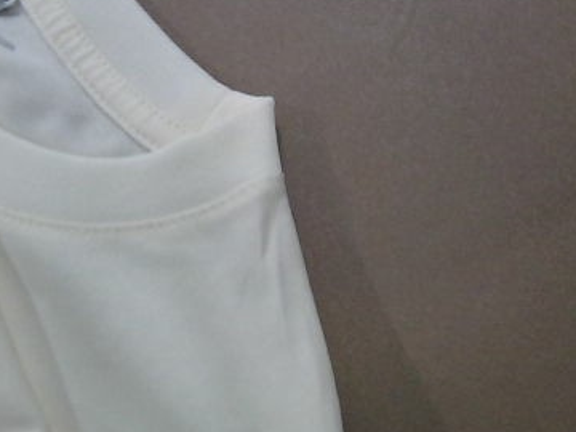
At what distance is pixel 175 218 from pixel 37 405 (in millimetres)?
61

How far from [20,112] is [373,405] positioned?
0.130 meters

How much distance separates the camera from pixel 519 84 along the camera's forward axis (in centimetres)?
19.7

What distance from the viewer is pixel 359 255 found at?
0.626 feet

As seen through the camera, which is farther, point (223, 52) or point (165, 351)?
point (223, 52)

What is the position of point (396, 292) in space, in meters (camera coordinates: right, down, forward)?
(0.027, 0.019, 0.187)

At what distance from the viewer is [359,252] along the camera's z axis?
0.627ft

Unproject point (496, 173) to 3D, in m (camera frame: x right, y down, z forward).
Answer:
(0.054, -0.011, 0.192)

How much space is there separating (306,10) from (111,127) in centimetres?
6.5

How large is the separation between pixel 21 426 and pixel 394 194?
0.371 feet

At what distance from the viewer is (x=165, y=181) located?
0.660 feet

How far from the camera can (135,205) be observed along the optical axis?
20.0 centimetres

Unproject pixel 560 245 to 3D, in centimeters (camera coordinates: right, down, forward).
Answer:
(6.7, 0.7, 18.4)

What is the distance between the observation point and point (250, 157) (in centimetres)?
19.9

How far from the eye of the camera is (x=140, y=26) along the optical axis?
22.0 centimetres

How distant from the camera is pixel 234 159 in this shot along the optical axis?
7.89 inches

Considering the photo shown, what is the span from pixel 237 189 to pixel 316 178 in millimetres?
21

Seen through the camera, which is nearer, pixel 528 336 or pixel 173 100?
pixel 528 336

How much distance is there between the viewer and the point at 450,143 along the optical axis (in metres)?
0.196

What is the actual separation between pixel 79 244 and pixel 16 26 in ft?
0.242
